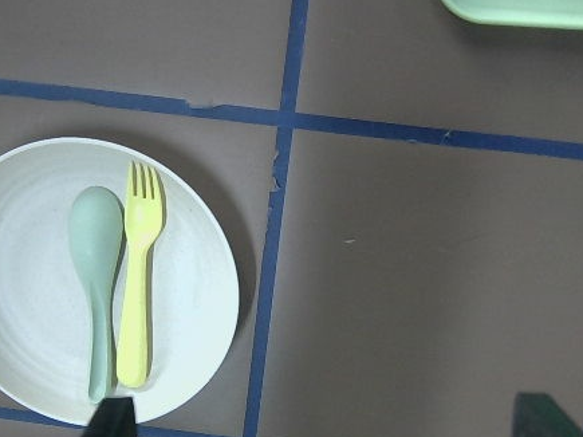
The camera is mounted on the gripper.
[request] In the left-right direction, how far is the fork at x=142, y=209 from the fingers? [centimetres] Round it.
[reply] Left 10 centimetres.
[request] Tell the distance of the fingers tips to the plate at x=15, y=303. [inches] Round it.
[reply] Roughly 13 inches.
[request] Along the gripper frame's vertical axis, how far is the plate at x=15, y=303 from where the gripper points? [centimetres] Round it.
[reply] Down 5 centimetres.
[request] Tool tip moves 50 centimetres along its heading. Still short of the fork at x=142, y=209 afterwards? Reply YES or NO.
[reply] NO.
